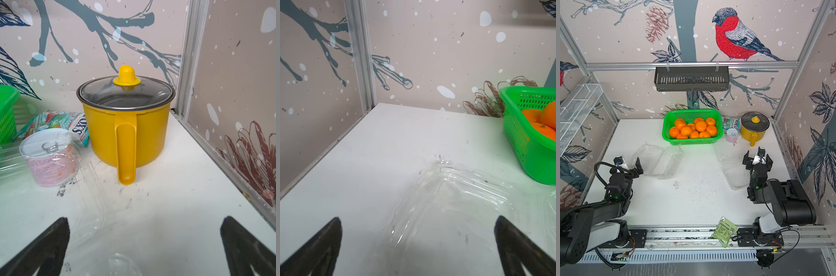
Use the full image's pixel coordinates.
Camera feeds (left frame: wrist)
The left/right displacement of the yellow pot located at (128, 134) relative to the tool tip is 1in left.
